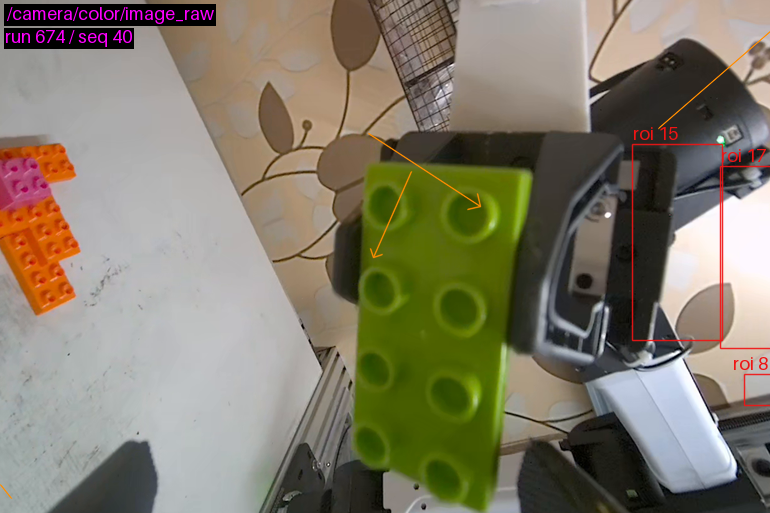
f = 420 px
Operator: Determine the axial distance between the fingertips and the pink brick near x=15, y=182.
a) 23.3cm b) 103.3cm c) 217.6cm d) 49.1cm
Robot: a)
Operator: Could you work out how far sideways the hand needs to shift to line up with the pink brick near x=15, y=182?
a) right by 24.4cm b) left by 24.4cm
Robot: b)
